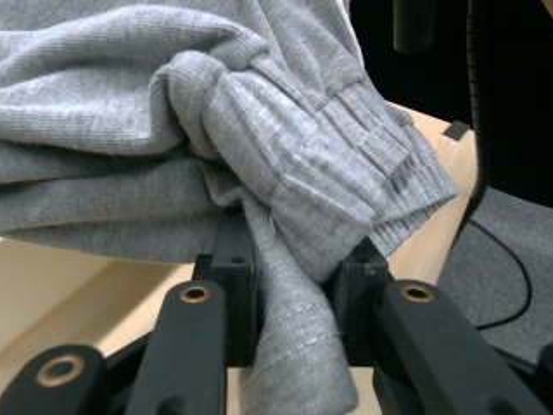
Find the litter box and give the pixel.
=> Litter box not visible
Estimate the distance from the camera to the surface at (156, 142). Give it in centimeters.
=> About 9.0 centimeters
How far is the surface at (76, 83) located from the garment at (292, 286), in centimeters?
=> About 7.6 centimeters
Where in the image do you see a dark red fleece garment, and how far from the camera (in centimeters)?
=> No dark red fleece garment in view
